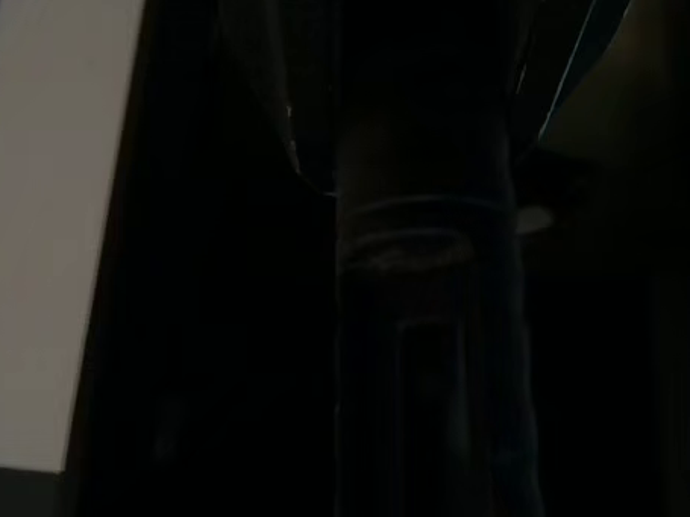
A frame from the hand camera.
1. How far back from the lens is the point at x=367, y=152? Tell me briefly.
7.2 cm, roughly.
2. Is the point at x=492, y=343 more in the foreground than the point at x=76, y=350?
yes
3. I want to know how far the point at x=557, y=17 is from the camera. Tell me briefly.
Roughly 6.7 cm.
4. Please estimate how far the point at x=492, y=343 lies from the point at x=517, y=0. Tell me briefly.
roughly 4.1 cm
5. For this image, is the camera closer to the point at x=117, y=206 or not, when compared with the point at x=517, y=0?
no
